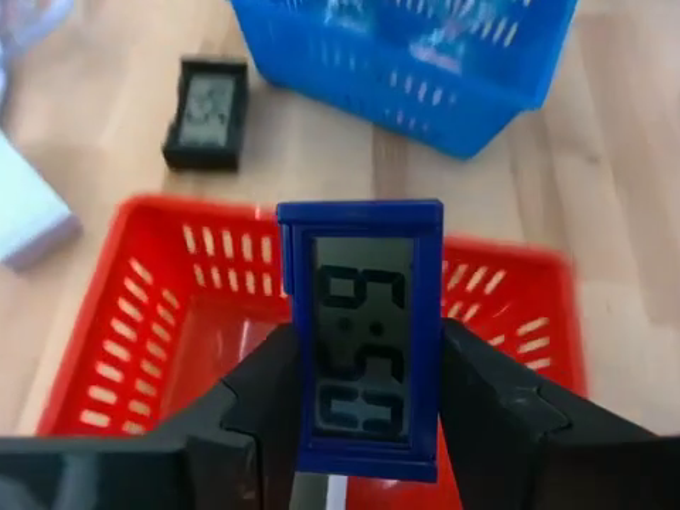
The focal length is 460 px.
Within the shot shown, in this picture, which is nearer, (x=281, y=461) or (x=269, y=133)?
(x=281, y=461)

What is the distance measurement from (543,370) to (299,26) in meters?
0.17

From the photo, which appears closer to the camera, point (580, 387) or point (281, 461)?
point (281, 461)

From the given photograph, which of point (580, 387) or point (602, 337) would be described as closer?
point (580, 387)

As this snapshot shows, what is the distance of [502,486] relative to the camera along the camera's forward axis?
0.229 feet

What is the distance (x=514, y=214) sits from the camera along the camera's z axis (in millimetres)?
233

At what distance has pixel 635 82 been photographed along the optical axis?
0.28m

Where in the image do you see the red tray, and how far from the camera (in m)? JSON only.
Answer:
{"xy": [155, 303], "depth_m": 0.165}

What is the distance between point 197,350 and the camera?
0.18 m

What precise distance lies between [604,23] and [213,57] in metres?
0.26

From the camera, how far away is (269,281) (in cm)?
18.4

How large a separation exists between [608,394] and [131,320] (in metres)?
0.19

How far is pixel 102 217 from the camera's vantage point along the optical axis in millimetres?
208

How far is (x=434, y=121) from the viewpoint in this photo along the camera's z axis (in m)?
0.23

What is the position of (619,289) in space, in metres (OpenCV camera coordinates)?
(0.132, 0.016, 0.220)

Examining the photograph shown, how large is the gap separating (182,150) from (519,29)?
194 millimetres

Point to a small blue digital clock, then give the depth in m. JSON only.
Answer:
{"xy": [359, 333], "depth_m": 0.095}

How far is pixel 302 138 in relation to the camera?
0.24 metres

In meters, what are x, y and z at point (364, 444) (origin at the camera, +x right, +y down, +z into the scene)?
(0.005, 0.041, 0.099)
